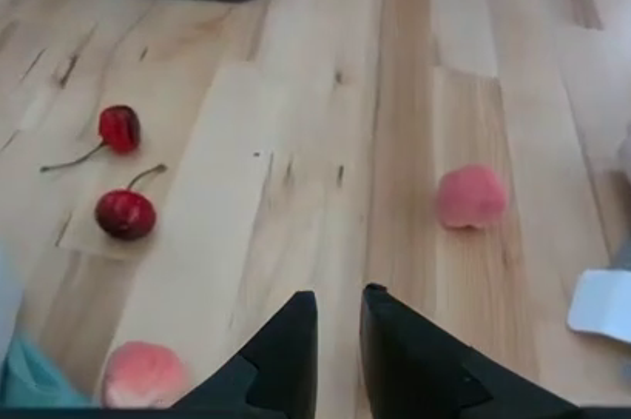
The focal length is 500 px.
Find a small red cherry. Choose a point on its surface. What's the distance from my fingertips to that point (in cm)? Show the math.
Where the fingertips would meet: pixel (335, 310), depth ~ 11.0 cm
Small red cherry: pixel (124, 208), depth ~ 21.1 cm
Ahead = object depth - fingertip depth = 21.1 - 11.0 = 10.1 cm
Right of the fingertips ~ -8.0 cm
Down from the fingertips ~ -2.5 cm
Straight-line distance = sqrt(ahead**2 + right**2 + down**2) = sqrt(10.1**2 + (-8.0)**2 + (-2.5)**2) = 13.1 cm
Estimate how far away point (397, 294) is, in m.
0.22
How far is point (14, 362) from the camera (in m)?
0.17
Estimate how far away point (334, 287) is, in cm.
22.1
